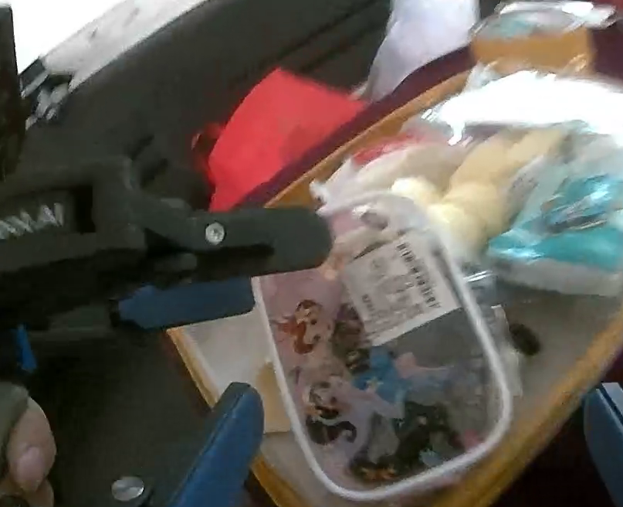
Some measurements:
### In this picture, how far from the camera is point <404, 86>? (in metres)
0.441 m

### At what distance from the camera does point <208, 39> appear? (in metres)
1.144 m

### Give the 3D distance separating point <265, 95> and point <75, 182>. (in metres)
0.926 m

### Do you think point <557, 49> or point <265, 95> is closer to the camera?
point <557, 49>

